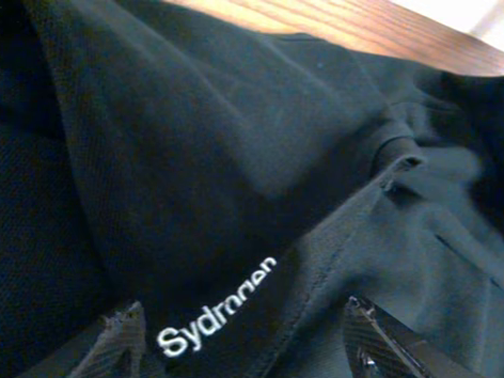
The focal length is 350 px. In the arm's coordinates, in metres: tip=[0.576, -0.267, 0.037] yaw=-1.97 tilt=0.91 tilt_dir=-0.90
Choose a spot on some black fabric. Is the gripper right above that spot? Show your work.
Black fabric: pixel (146, 145)
Going straight down, the gripper lands at: (194, 312)
Offset right in the picture ≈ -0.021 m
Offset up in the picture ≈ 0.058 m
Picture right, in the arm's axes = (cos(yaw), sin(yaw)) = (cos(-1.97), sin(-1.97)) = (-0.389, -0.921)
Picture up, in the arm's axes = (-sin(yaw), cos(yaw)) = (0.921, -0.389)
Move = offset right * picture right + offset up * picture up = -0.021 * (-0.389, -0.921) + 0.058 * (0.921, -0.389) = (0.062, -0.003) m
Target = tip + move = (0.576, -0.267) + (0.062, -0.003) = (0.638, -0.270) m
Length of the move = sqrt(0.062^2 + (-0.003)^2) = 0.062 m
Lined up (within 0.02 m)? 0.062 >= 0.02, so no
